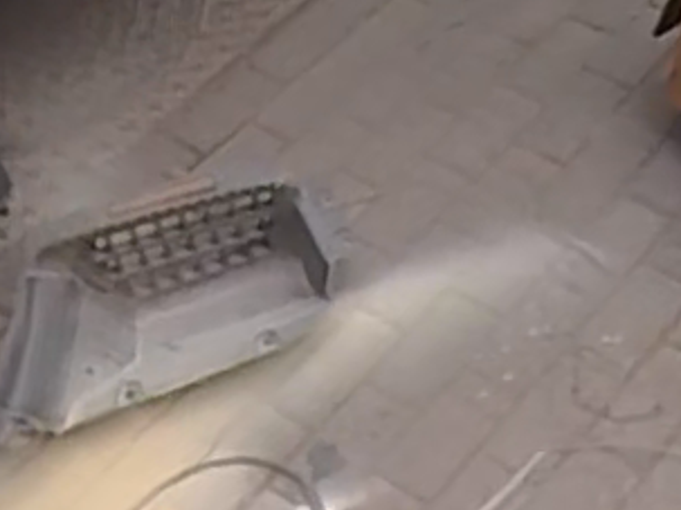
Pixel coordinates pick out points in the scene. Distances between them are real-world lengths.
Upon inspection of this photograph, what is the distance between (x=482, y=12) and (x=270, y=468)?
3.366 ft

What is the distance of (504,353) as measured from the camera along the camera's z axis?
1799 mm

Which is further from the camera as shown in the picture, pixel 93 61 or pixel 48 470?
pixel 93 61

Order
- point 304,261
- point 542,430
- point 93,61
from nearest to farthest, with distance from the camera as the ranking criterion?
point 542,430
point 304,261
point 93,61

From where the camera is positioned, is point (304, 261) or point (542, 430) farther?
point (304, 261)

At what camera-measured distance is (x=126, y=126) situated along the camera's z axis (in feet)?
7.342

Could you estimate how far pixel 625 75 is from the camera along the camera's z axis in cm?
224.8

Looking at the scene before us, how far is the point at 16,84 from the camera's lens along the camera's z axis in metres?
2.341

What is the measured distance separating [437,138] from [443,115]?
4.2 centimetres

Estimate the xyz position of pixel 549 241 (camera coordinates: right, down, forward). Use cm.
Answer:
(30.7, -2.0, 192.9)

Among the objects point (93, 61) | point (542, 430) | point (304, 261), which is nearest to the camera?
point (542, 430)

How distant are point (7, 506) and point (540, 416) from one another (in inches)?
27.47

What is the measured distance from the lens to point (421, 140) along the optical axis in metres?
2.096

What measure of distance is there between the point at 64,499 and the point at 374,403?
0.418m

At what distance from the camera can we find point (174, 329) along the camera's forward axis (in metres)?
1.893

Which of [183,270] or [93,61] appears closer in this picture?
[183,270]

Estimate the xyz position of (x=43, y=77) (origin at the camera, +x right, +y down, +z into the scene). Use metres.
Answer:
(-0.497, -0.298, 2.340)

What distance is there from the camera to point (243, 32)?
231.7cm

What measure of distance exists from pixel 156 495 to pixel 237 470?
10.7cm

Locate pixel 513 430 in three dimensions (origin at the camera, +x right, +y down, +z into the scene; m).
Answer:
(0.226, 0.230, 1.716)

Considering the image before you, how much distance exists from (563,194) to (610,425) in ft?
1.398

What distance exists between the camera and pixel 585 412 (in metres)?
1.712

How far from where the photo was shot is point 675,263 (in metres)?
1.845
